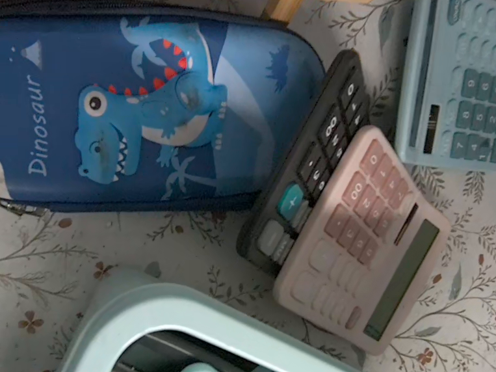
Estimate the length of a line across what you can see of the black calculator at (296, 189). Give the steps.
Real span ~ 11.5 cm
Edges: (255, 266), (361, 71)
Span in pixels = sqrt((361 - 255)**2 + (266 - 71)**2) = 222 px
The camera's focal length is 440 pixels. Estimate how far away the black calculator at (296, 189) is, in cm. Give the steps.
Distance = focal length * real span / span in pixels = 440 * 11.5 / 222 = 22.8 cm
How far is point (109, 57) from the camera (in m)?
0.236
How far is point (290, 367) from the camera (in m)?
0.177
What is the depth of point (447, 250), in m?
0.382
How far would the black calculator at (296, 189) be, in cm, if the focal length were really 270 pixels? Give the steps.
Distance = focal length * real span / span in pixels = 270 * 11.5 / 222 = 14.0 cm
